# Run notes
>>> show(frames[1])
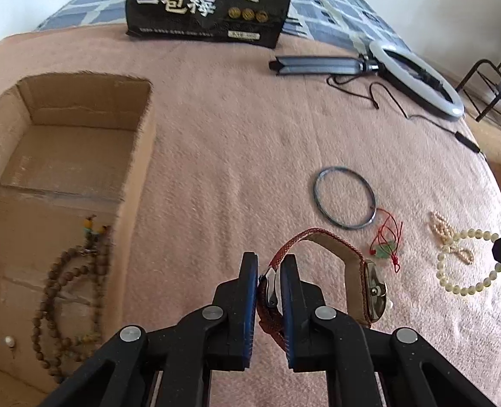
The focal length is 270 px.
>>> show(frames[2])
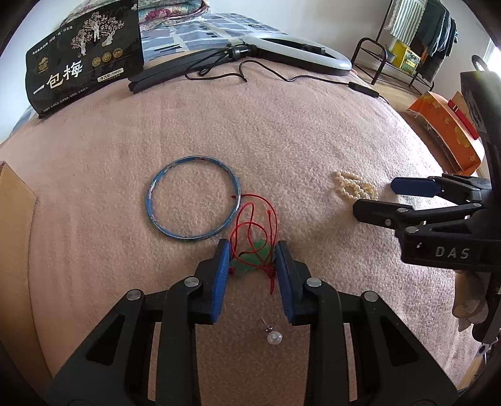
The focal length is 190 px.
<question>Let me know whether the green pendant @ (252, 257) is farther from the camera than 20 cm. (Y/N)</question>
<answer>N.</answer>
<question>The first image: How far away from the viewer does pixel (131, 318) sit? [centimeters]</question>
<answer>16.0 cm.</answer>
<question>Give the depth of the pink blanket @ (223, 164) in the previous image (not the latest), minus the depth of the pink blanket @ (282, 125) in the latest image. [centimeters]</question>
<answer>5.0 cm.</answer>
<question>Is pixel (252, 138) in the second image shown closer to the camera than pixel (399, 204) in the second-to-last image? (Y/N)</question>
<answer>Y.</answer>
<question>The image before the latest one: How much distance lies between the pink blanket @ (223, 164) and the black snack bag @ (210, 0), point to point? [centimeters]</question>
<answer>25.2 cm.</answer>
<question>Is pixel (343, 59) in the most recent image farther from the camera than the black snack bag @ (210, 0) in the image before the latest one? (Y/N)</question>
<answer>Y.</answer>
